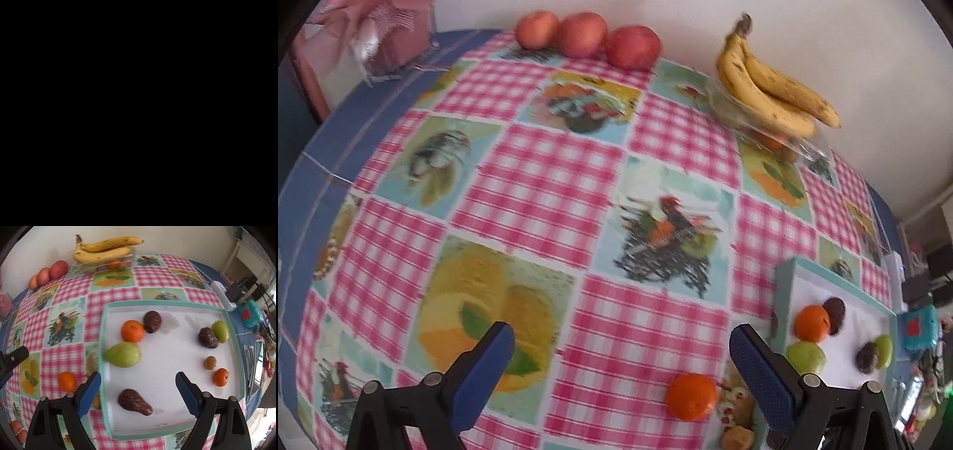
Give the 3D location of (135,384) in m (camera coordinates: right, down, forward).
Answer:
(-0.002, 0.062, 0.158)

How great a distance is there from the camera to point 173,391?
155mm

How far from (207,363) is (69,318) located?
0.960 ft

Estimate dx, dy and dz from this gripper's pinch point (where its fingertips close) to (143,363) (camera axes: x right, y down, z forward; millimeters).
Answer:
(8, -6, 40)

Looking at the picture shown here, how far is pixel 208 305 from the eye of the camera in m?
0.19

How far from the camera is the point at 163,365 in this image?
0.555 feet

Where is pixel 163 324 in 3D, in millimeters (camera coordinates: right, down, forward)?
(48, -37, 194)

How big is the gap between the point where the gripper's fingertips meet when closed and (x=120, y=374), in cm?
4.4

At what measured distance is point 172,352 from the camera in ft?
0.58

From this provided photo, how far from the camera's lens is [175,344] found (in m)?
0.18

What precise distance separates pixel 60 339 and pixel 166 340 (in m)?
0.21

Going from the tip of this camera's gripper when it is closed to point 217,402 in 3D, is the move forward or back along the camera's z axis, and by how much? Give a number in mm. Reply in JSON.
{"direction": "back", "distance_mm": 73}

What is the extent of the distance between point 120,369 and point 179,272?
34.1cm

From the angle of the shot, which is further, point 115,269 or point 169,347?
point 115,269

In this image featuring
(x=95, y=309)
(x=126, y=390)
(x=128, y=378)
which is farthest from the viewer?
(x=95, y=309)

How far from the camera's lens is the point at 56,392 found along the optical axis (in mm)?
143

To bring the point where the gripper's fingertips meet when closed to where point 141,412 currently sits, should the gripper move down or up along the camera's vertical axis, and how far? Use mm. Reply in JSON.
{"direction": "down", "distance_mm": 58}

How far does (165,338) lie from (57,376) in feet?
0.72

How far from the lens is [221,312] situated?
20.0 centimetres

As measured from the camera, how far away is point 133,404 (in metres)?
0.12

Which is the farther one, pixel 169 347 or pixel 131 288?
pixel 131 288

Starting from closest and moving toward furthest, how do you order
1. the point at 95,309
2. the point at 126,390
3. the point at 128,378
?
1. the point at 126,390
2. the point at 128,378
3. the point at 95,309

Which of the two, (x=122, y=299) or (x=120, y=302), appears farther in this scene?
(x=122, y=299)

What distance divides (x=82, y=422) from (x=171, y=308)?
277mm

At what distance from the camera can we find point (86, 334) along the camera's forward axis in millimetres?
184

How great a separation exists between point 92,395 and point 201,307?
255 millimetres

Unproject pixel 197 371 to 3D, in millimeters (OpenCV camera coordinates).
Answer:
(109, 48, 167)
